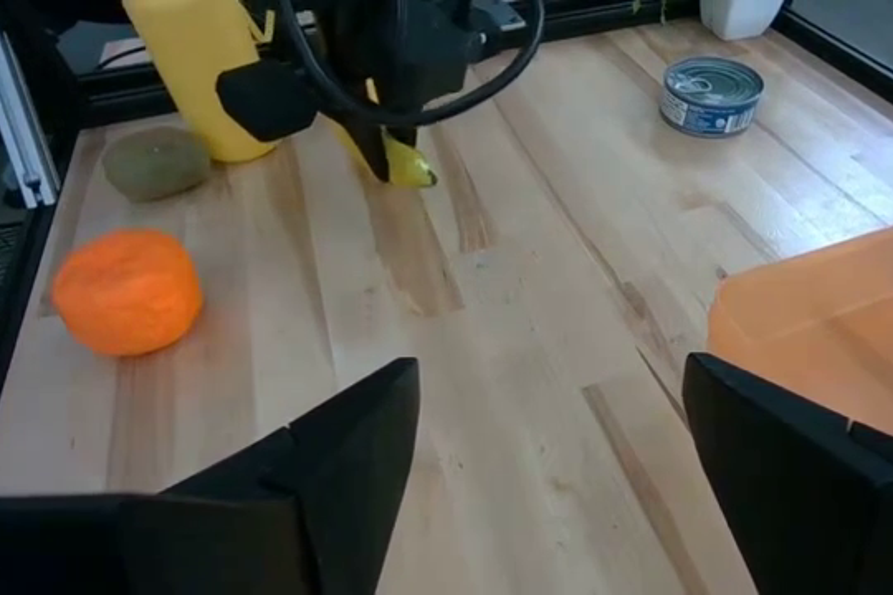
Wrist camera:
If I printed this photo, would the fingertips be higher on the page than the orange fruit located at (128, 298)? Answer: nope
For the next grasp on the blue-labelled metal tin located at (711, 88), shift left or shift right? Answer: right
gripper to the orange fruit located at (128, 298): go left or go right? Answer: left
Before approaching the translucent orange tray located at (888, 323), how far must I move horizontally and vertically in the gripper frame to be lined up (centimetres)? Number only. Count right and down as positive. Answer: (22.5, 8.0)
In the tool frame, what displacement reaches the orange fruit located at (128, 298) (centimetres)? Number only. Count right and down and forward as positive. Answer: (-22.2, 5.0, 17.6)
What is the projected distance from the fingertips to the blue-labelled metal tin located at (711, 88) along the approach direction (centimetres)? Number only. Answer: 40.4
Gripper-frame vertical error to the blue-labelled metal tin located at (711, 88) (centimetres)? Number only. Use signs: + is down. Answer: -5.8
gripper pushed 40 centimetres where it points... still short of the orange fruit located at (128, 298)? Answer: nope
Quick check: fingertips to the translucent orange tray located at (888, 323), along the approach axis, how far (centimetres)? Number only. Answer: 21.1
